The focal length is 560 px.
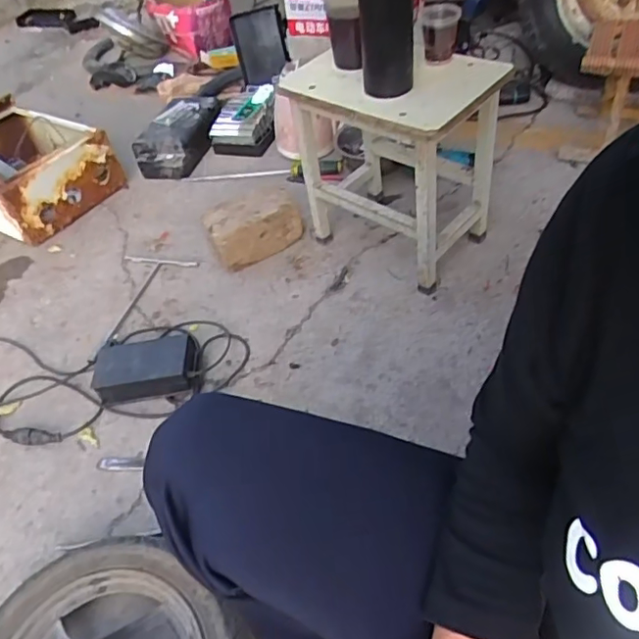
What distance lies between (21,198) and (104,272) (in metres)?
0.256

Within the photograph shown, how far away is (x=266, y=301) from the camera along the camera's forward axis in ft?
3.591

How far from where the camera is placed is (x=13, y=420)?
96.9 cm

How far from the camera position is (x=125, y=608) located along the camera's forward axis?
0.760 meters

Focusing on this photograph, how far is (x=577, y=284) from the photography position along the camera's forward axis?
9.37 inches

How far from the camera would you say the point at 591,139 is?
1273mm

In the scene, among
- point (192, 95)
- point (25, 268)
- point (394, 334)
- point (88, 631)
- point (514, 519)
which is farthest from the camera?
point (192, 95)

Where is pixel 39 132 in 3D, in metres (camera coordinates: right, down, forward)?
(-0.746, -0.498, 1.485)

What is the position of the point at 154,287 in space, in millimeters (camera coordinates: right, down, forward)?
(-340, -66, 1147)

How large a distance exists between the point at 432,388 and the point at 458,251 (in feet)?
1.074

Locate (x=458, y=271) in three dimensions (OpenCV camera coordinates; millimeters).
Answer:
(270, -93, 1086)

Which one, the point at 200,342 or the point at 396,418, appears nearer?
the point at 396,418

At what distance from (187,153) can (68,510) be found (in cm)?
89.4

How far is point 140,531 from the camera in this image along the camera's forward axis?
0.823 m

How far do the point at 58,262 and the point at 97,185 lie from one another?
235 mm

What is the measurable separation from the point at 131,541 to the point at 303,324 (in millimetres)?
475

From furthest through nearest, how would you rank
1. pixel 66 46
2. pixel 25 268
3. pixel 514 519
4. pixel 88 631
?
pixel 66 46
pixel 25 268
pixel 88 631
pixel 514 519

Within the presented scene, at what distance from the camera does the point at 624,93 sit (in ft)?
4.070

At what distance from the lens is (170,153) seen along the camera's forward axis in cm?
136.4

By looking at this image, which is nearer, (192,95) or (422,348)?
(422,348)

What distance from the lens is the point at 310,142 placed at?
99.0 centimetres

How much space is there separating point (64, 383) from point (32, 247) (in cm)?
44.0

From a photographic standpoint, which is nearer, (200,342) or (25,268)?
(200,342)
